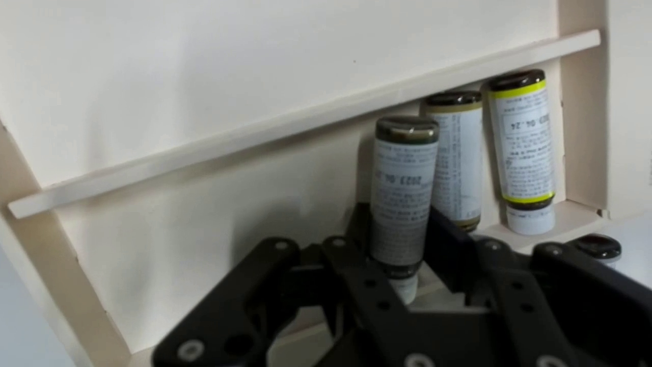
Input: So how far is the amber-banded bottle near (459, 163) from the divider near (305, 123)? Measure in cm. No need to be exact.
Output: 7cm
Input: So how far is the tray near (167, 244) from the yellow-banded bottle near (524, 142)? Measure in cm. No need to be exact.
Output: 17cm
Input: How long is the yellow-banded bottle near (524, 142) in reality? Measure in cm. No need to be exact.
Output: 8cm
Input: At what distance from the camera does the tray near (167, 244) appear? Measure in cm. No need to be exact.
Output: 17cm
